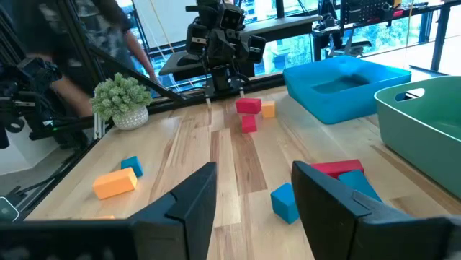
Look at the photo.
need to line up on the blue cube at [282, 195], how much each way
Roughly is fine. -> 47 mm to the right and 113 mm down
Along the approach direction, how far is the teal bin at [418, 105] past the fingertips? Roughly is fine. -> 272 mm
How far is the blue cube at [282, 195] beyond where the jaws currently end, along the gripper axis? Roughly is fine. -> 139 mm
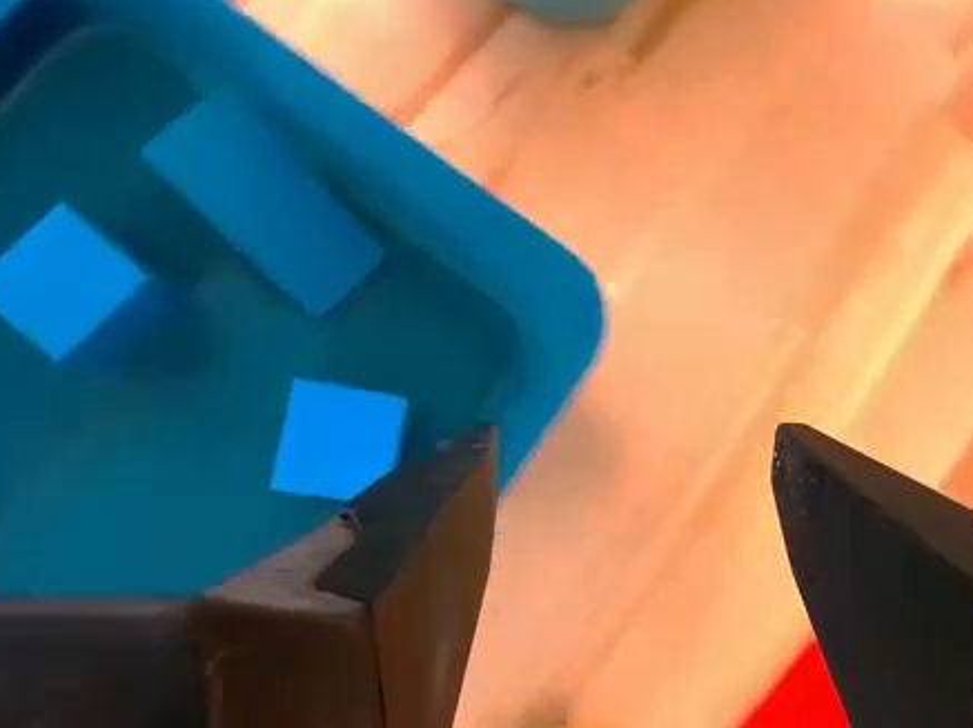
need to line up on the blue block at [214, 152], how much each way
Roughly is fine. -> 112 mm to the left and 35 mm up
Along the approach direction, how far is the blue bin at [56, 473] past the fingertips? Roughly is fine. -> 81 mm
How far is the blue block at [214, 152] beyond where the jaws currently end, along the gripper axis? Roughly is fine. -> 105 mm
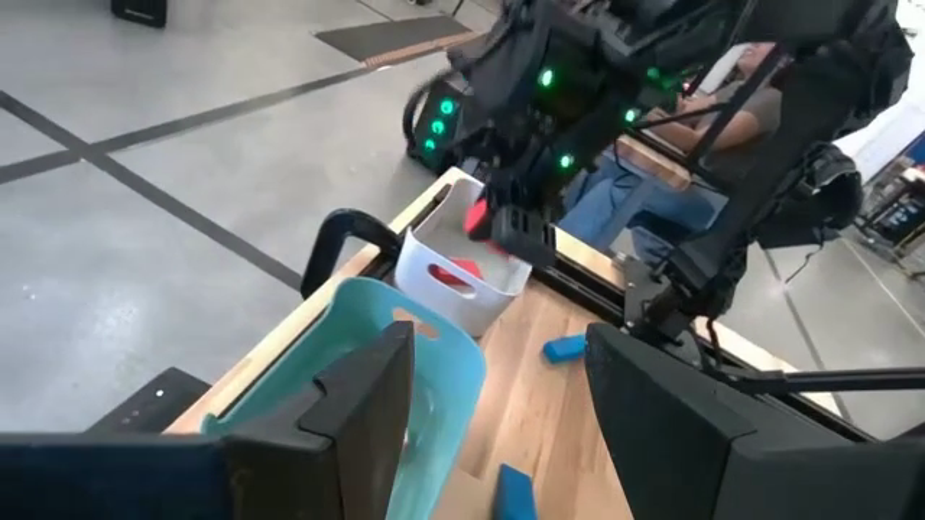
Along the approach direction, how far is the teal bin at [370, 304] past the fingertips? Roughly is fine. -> 286 mm
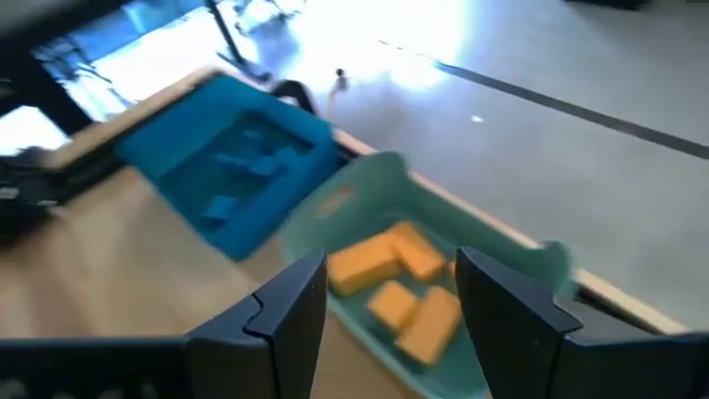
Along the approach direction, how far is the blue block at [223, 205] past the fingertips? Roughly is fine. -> 289 mm
